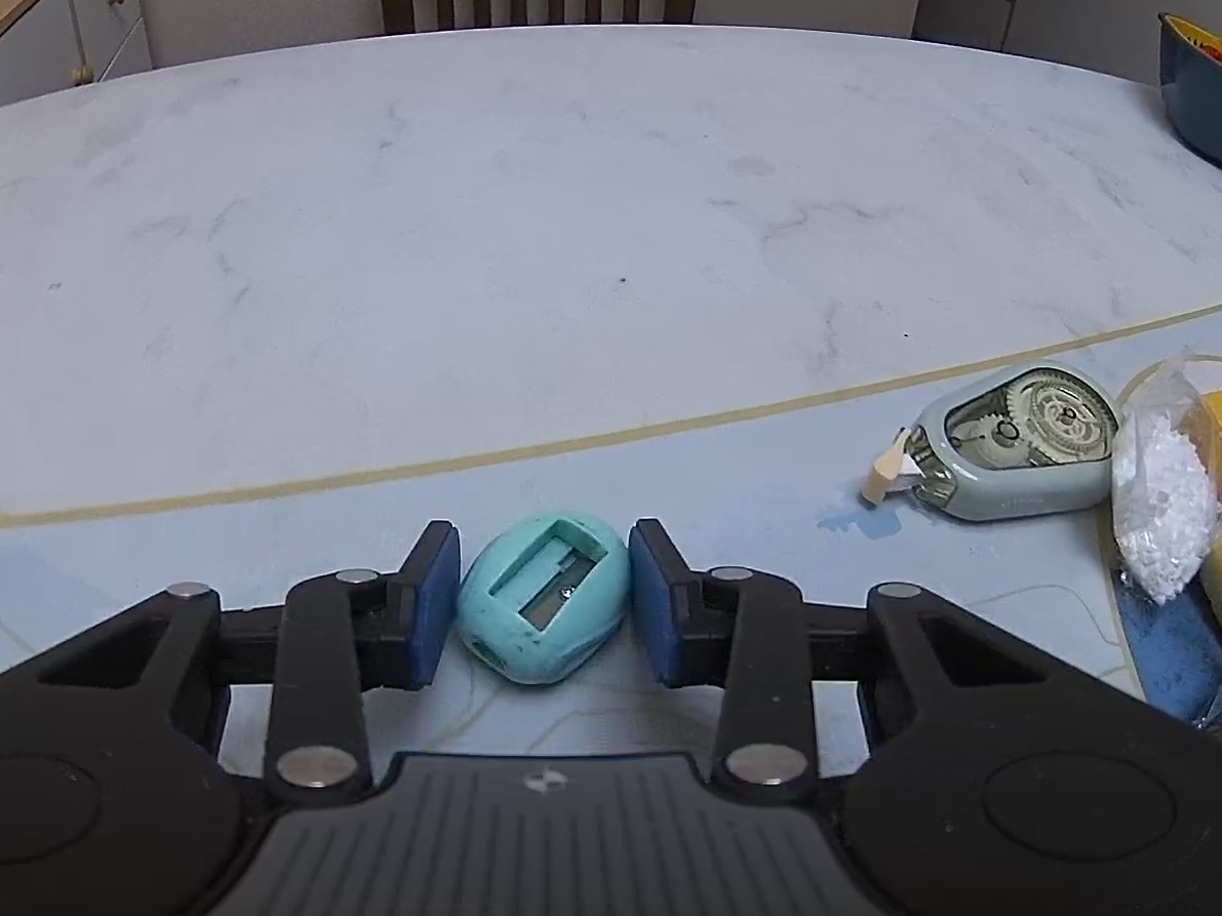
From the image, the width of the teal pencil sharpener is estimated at 4cm.
